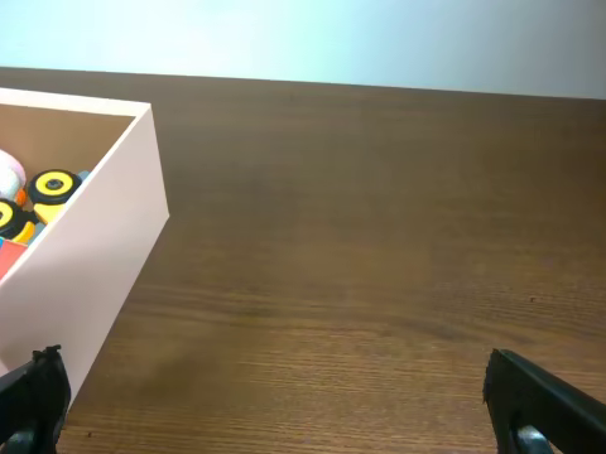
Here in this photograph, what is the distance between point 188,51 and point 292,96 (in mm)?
165

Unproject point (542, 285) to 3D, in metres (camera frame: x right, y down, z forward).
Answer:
(0.181, 0.045, 0.327)

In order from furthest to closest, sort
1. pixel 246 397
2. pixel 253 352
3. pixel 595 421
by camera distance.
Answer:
1. pixel 253 352
2. pixel 246 397
3. pixel 595 421

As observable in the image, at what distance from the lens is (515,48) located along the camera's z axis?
580 mm

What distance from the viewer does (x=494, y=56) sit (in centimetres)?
58.5

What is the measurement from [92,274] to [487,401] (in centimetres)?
20.1

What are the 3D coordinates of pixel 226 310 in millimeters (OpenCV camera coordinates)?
(-52, 57, 275)

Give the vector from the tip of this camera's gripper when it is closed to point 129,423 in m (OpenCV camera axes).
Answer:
(-0.085, 0.072, 0.118)

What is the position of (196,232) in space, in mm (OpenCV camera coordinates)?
(-88, 5, 328)

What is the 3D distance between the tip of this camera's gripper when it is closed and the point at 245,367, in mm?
161

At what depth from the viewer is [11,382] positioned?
0.073 m

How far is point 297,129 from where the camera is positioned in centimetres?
47.6

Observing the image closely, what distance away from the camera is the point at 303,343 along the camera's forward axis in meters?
0.264

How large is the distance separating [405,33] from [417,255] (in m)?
0.364

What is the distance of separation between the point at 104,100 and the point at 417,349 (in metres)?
0.271

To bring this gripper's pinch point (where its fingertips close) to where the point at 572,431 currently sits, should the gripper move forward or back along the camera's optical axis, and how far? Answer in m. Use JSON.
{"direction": "back", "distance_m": 0.024}

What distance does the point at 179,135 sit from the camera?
0.442m

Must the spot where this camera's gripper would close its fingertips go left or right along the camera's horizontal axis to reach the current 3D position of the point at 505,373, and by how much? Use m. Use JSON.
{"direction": "right", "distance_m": 0.051}

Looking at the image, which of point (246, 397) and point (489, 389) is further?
point (246, 397)

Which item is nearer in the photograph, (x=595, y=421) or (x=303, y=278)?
(x=595, y=421)

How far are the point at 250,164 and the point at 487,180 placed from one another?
24.2 cm

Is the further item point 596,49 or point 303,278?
point 596,49

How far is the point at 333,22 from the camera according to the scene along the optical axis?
1.795 feet

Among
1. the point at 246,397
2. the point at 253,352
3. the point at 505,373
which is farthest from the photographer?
the point at 253,352

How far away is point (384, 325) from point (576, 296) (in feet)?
0.507

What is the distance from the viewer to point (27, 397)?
0.077m

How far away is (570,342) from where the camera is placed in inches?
11.41
